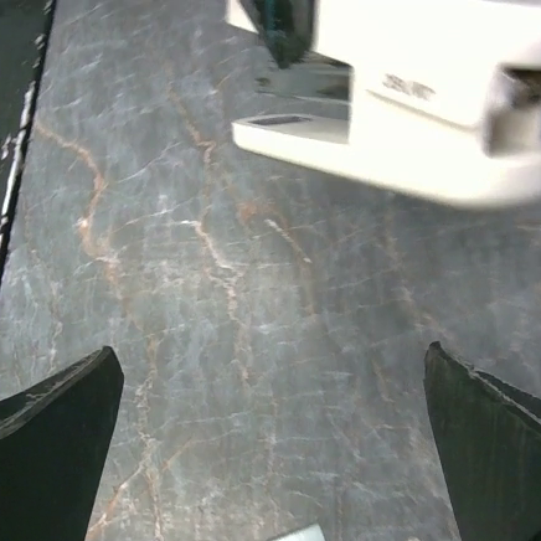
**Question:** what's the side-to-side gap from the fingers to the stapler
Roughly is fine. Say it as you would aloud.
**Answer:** Three centimetres to the right.

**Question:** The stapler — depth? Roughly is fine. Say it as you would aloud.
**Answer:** Ten centimetres.

